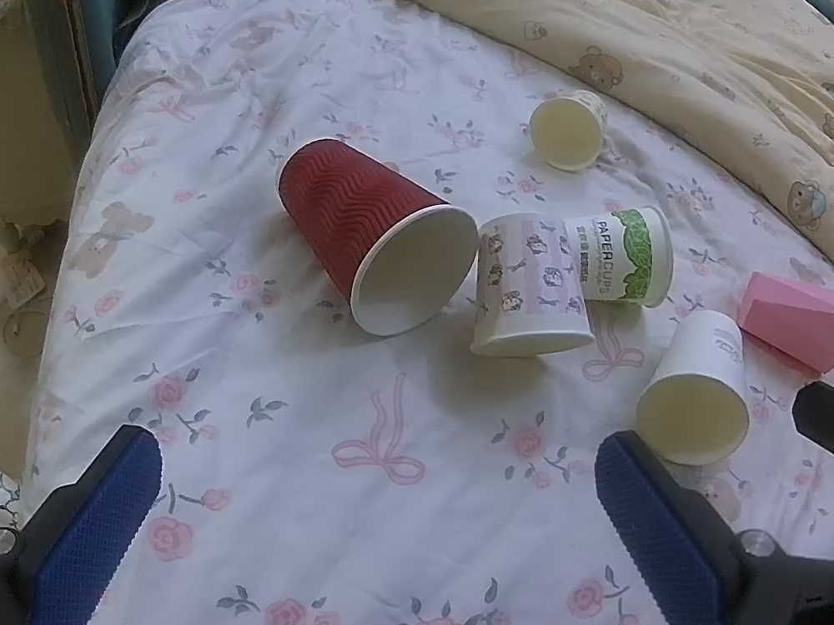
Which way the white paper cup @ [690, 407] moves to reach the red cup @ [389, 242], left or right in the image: left.
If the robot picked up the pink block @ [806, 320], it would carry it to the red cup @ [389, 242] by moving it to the left in the frame.
